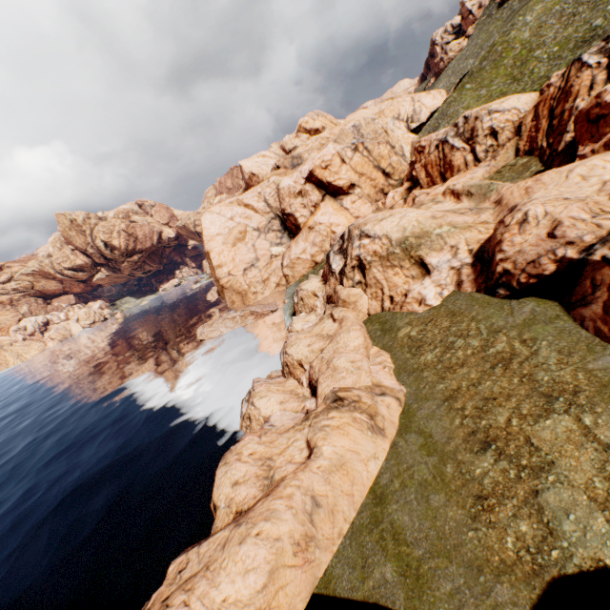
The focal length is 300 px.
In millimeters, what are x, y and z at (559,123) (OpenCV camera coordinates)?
(23393, -16659, 27984)

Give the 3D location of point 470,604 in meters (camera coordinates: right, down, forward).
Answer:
(4.55, 8.24, 8.38)

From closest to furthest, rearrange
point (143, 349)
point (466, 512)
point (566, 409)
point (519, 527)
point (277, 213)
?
1. point (519, 527)
2. point (466, 512)
3. point (566, 409)
4. point (143, 349)
5. point (277, 213)

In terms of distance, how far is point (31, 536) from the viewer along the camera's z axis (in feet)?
69.2

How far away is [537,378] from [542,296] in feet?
17.6

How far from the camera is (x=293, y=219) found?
62.2 m

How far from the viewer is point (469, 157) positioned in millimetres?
40688

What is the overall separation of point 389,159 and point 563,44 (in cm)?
3263

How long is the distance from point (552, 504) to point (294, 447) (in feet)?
29.9

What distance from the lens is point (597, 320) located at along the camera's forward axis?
12.7m

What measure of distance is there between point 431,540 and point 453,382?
7081mm

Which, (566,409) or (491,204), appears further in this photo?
(491,204)

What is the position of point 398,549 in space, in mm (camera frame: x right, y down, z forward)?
(3258, 8485, 10586)

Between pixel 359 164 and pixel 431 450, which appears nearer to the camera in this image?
pixel 431 450

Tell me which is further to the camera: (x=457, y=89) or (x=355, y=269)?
(x=457, y=89)

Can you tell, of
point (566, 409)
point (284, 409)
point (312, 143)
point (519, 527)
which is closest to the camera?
point (519, 527)

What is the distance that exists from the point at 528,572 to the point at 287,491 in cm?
703

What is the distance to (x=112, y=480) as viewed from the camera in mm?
23250

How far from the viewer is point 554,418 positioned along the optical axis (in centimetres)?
1099

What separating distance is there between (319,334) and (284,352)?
3.30 metres

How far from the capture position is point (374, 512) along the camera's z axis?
40.1 feet

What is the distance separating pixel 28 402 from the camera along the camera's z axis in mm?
55281

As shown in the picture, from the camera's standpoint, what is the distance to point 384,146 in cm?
6050
